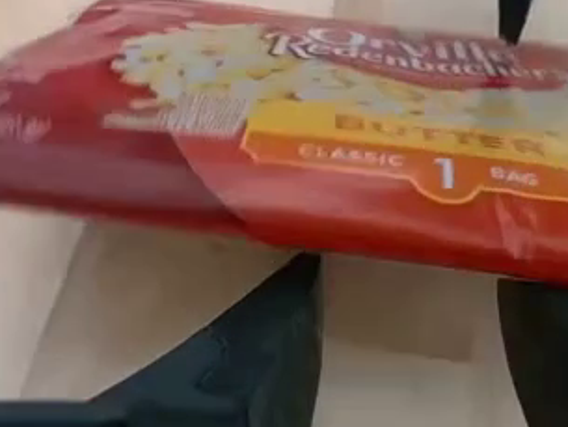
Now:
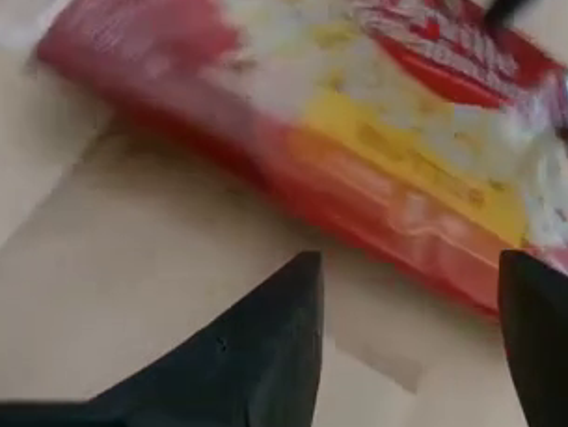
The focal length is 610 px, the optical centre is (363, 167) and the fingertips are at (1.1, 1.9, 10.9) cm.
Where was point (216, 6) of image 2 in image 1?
[110, 75]
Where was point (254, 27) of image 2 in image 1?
[162, 79]
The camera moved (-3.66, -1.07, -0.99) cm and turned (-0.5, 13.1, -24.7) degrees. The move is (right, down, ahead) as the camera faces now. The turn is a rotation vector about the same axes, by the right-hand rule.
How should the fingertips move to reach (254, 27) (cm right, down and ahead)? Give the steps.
Same point in image 1: (162, 79)
Lens distortion: small
With the camera's turn undone = (162, 79) rotated by (0.5, -13.1, 24.7) degrees = (61, -51)
Disparity in x = 61 - 254 = -193 px
Pixels from centre = 61 - 363 = -302 px
Depth = (focal length * move right - pixels from centre * move ahead) / disparity = (610 * (-3.66) - (-302) * (-0.99)) / (-193) = (-2232.6 - 298.98) / (-193) = -2531.58 / (-193) = 13.1 cm
Right of the camera = (x - centre x) * depth / focal length = (254 - 363) * 13.1 / 610 = -2.3 cm
Down from the camera = (y - centre y) * depth / focal length = (27 - 167) * 13.1 / 610 = -3.0 cm
From the fingertips = (right, down, depth) - fingertips = (-2.3, -3.0, 13.1) - (1.1, 1.9, 10.9) = (-3.4, -4.9, 2.2) cm
Between the fingers? no
